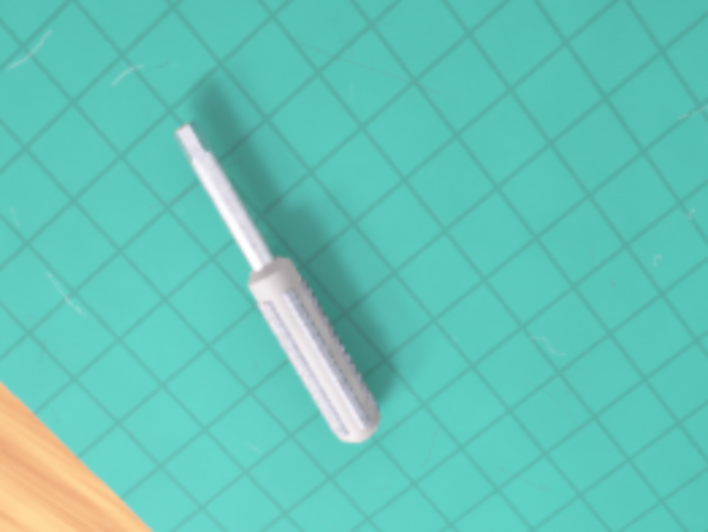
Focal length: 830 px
<question>What's the depth to the screwdriver located at (288, 305)? In millimetres, please. Digits only.</question>
<answer>262</answer>
<question>Please give distance of the screwdriver located at (288, 305) from point (288, 291). In millimetres, please. Digits only.</question>
<answer>4</answer>
<question>Work out how far point (47, 85) is from the camera's viewpoint. In millimetres, please. Digits only.</question>
<answer>264</answer>
